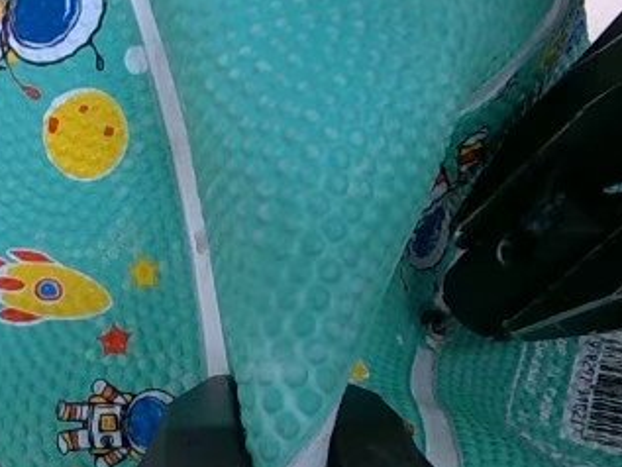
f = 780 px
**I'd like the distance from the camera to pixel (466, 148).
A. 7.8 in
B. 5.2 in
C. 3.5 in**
B

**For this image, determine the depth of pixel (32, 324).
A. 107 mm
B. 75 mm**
A

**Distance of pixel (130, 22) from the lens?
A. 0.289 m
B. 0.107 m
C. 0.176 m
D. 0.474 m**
B

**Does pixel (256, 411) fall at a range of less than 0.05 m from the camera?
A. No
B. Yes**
A

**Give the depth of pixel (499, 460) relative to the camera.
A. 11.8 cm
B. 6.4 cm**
A

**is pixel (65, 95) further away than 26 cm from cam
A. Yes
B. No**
B

